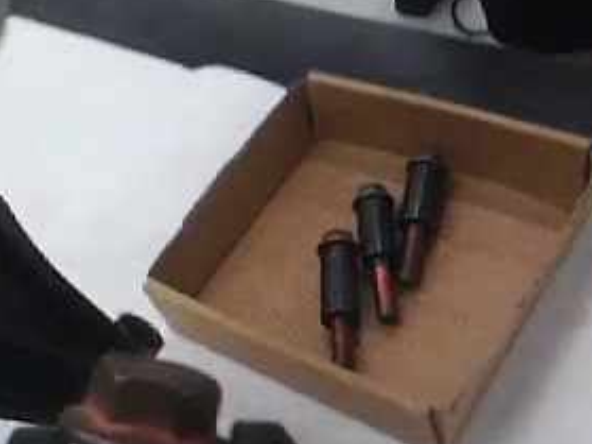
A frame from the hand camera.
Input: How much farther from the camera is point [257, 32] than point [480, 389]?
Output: Approx. 8.0 inches
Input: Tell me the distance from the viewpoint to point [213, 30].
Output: Approx. 26.0 inches
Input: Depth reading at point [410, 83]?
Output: Approx. 23.4 inches
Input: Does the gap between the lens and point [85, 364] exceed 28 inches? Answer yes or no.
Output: No
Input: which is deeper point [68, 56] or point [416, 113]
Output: Point [68, 56]
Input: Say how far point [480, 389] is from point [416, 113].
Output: Approx. 5.9 inches
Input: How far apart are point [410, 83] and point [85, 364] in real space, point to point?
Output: Approx. 12.6 inches
